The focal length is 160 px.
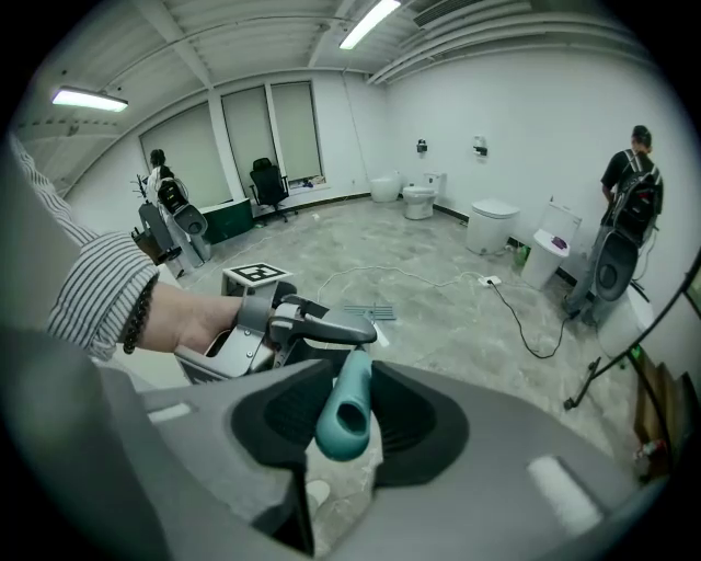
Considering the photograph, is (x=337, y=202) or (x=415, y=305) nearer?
(x=415, y=305)

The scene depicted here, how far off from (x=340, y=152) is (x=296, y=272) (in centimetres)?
291.1

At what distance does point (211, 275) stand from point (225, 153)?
2.362 meters

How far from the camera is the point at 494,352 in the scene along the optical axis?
73.9cm

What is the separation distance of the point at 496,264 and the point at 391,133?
3441 mm

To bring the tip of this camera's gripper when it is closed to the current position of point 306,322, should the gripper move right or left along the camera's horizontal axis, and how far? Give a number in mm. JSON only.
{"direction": "left", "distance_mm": 39}

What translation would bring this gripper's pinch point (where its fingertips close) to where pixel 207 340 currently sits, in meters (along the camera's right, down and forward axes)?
(-0.120, 0.001, 0.007)

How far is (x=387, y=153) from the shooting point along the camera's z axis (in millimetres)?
3235

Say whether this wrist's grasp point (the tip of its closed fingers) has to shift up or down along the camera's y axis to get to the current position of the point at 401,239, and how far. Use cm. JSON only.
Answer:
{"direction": "up", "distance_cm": 51.2}

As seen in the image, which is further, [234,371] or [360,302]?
[360,302]

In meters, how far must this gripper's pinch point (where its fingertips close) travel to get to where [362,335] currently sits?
0.058

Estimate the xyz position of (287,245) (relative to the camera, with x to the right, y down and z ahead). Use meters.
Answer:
(-0.800, -0.411, 1.952)

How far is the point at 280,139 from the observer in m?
2.428

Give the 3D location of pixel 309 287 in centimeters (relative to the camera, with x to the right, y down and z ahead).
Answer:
(-34.7, 6.9, 131.6)

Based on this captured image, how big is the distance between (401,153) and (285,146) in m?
2.334

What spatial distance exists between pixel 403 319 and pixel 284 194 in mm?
2857

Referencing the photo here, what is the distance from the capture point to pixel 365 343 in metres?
0.164

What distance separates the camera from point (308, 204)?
10.464 feet

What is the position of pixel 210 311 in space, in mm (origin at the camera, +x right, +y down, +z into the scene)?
(-127, 29, 121)

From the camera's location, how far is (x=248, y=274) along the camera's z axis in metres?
0.177

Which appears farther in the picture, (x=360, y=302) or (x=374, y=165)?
(x=374, y=165)

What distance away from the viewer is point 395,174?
9.816 ft

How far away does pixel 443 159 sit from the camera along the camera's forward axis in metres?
2.147

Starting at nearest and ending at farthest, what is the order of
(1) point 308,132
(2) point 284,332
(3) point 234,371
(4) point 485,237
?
(3) point 234,371
(2) point 284,332
(4) point 485,237
(1) point 308,132

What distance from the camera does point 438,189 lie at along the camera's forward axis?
212.4 cm

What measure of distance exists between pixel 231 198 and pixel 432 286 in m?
3.636

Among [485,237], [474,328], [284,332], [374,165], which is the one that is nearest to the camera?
[284,332]
